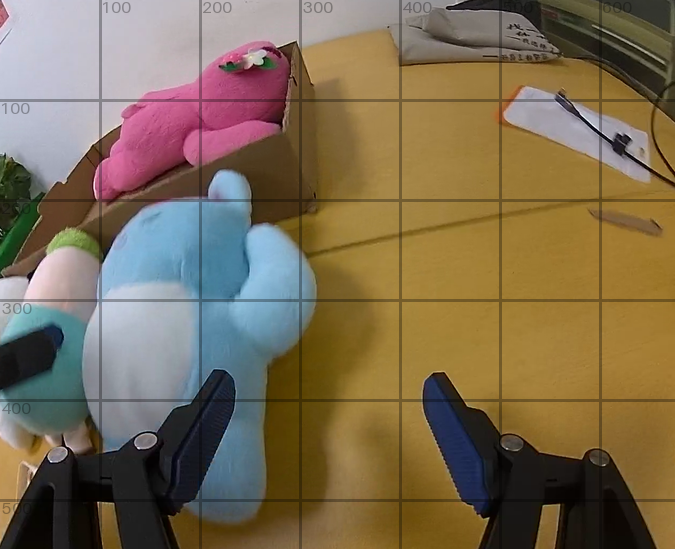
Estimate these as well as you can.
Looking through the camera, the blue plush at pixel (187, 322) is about 121 mm away.
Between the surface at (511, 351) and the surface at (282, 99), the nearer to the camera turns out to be the surface at (511, 351).
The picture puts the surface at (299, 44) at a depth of 817 mm.
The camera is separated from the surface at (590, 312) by 182 mm.
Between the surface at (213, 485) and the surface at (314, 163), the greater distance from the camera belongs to the surface at (314, 163).
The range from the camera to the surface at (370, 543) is 139 mm.
